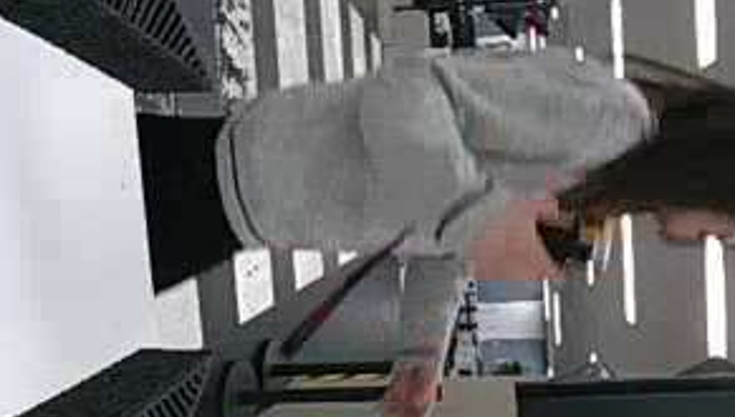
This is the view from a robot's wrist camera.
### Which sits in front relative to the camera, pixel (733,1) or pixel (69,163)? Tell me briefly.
Pixel (69,163) is nearer the lens.

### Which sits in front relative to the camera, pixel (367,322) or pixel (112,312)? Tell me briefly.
Pixel (112,312) is nearer the lens.

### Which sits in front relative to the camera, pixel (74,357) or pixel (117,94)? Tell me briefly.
Pixel (74,357) is nearer the lens.

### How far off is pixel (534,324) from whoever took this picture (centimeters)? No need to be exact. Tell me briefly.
Estimated at 1367 cm.

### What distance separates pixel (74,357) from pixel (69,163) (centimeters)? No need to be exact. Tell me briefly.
About 17 cm.

